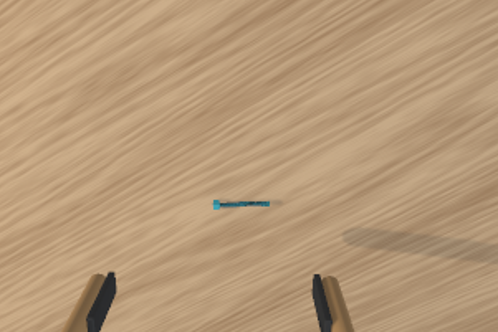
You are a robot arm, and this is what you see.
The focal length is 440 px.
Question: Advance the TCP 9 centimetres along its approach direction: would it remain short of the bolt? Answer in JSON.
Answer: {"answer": false}

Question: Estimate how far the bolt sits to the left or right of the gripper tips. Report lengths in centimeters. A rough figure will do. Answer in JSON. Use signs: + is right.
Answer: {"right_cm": 1}

